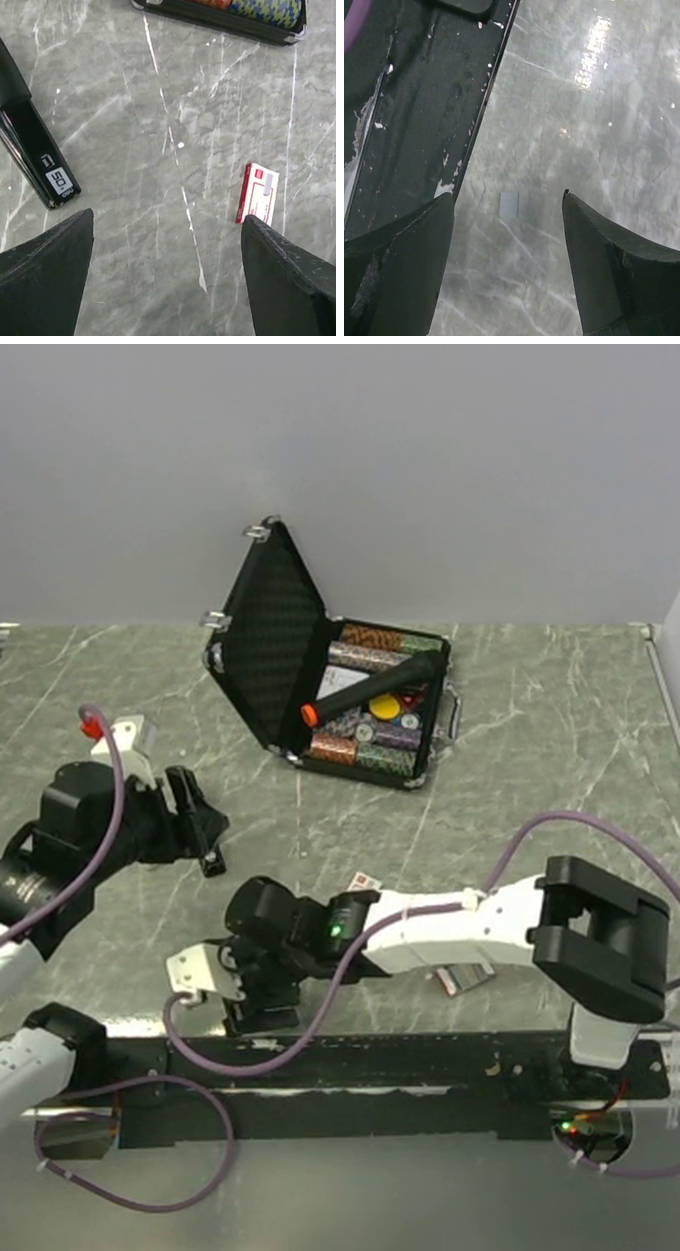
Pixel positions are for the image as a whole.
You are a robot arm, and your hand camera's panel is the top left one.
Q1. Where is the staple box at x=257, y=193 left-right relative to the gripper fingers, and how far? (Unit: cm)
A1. My estimate is 8.7 cm to the right.

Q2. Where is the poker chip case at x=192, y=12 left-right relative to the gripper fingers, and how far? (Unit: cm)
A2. My estimate is 1.3 cm to the right.

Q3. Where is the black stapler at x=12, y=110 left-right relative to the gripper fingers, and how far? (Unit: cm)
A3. My estimate is 11.6 cm to the left.

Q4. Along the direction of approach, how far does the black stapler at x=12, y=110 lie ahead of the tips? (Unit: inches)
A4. The black stapler at x=12, y=110 is 4.5 in ahead.

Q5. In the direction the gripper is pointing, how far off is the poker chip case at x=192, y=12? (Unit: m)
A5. 0.280 m or so.

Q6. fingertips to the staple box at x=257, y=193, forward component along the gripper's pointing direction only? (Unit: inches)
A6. About 6.0 in, forward only.

